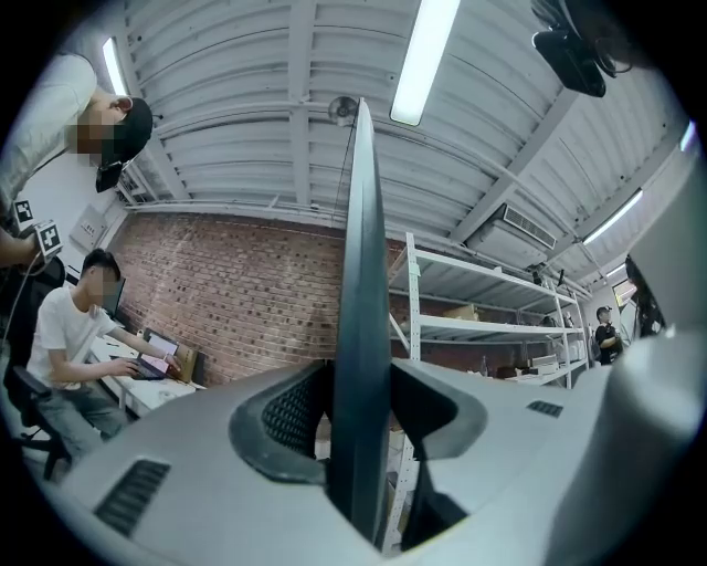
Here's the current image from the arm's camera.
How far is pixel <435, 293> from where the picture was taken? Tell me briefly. It's about 4.9 feet away.
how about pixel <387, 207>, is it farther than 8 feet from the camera No.
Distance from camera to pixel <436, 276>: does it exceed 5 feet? No.
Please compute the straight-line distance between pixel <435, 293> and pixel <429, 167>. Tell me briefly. 4.1 feet
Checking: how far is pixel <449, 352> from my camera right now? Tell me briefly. Roughly 4.5 feet.
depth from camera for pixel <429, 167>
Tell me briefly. Looks like 4.5 feet.
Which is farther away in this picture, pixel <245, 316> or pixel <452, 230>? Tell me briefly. It would be pixel <452, 230>.
